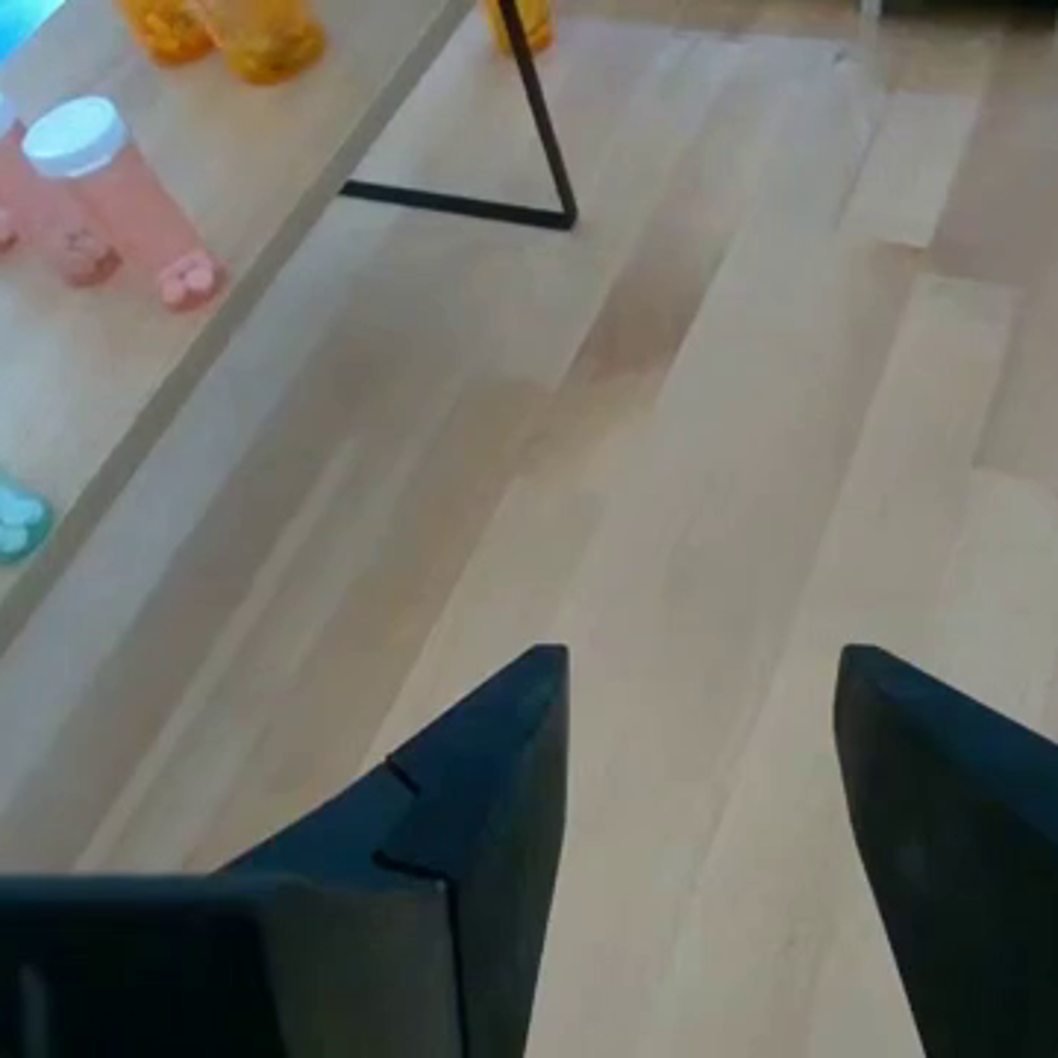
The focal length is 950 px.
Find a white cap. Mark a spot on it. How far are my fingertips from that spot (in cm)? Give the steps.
Where the fingertips would meet: pixel (702, 703), depth ≈ 11.0 cm
White cap: pixel (80, 133), depth ≈ 25.7 cm
Forward = object depth - fingertip depth = 25.7 - 11.0 = 14.7 cm
Right of the fingertips ≈ -15.6 cm
Down from the fingertips ≈ -12.9 cm
Straight-line distance = √(forward² + right² + down²) = √(14.7² + (-15.6)² + (-12.9)²) = 25.0 cm
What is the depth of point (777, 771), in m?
0.346
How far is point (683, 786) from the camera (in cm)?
35.0
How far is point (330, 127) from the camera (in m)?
0.340
